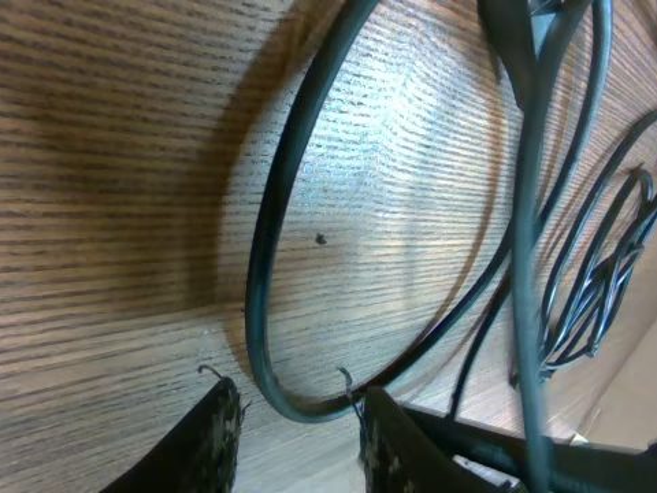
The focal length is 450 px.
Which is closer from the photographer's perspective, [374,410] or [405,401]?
[374,410]

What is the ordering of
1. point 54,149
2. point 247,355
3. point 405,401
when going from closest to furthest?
point 54,149 → point 247,355 → point 405,401

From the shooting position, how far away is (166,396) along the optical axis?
0.378 ft

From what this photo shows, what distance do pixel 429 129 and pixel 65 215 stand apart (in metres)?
0.10

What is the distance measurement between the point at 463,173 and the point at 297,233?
0.234 feet

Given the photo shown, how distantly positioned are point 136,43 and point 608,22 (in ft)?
0.56

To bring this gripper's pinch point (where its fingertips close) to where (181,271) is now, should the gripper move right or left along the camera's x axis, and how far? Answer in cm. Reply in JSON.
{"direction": "left", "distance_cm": 2.8}

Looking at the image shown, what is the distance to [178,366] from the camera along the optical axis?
0.11 metres

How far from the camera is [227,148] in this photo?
0.303 feet

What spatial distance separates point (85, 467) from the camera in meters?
0.11

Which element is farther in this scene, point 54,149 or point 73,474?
point 73,474

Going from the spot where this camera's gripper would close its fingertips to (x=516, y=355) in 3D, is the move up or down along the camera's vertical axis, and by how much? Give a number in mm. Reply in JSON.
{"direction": "down", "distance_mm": 43}

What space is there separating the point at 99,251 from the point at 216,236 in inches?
1.01

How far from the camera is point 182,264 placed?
9.9 centimetres

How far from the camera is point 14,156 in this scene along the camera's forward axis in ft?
0.22

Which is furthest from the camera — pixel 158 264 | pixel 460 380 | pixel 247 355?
pixel 460 380

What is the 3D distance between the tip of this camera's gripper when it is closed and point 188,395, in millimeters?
42

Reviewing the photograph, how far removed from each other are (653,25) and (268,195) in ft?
0.67

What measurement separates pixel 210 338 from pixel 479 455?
78mm

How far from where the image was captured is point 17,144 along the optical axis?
0.220ft

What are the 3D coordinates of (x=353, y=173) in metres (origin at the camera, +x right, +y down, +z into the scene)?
(0.007, -0.020, 0.121)

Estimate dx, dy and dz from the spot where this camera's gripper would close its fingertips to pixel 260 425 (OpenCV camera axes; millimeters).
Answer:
(-18, 27, 56)

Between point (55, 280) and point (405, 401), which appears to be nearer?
point (55, 280)

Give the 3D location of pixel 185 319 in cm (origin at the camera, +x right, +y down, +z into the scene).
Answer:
(-3.5, 1.8, 10.7)

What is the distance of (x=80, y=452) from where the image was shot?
0.10 metres

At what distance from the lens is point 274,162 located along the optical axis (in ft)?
0.33

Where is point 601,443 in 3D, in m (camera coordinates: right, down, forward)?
(0.533, 0.384, 0.886)
